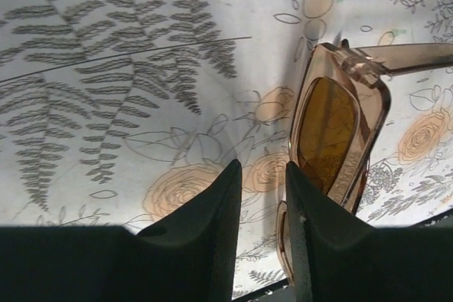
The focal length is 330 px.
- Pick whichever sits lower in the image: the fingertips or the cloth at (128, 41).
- The fingertips.
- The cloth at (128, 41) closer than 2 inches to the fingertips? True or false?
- False.
